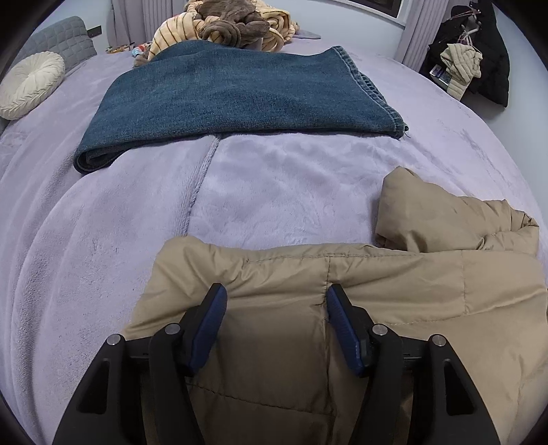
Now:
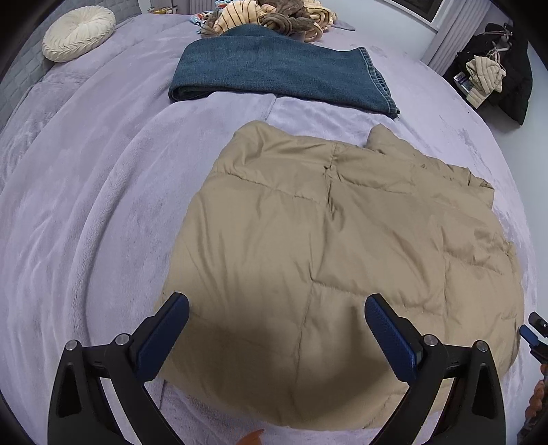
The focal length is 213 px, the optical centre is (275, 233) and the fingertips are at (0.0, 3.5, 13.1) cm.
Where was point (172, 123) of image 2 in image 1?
[67, 223]
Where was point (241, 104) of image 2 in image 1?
[159, 168]
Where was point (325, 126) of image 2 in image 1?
[305, 182]
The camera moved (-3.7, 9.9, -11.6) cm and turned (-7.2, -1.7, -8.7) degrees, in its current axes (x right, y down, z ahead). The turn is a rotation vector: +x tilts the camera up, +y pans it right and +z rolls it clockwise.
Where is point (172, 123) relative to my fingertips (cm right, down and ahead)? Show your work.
Same point in image 1: (67, 223)
Lens distortion: too large to triangulate
Estimated depth ≈ 23.3 cm
Right of the camera ≈ -14.0 cm
Down from the camera ≈ -14.8 cm
Offset = (right, down, depth) - fingertips = (-14.0, -14.8, 23.3) - (0.0, 3.5, 13.1) = (-14.0, -18.3, 10.2) cm
Between the fingers? no
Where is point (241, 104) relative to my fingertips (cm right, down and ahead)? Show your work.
Same point in image 1: (159, 168)
Lens distortion: too large to triangulate
Estimated depth ≈ 26.7 cm
Right of the camera ≈ -5.0 cm
Down from the camera ≈ -18.9 cm
Offset = (right, down, depth) - fingertips = (-5.0, -18.9, 26.7) - (0.0, 3.5, 13.1) = (-5.0, -22.4, 13.6) cm
Between the fingers? no
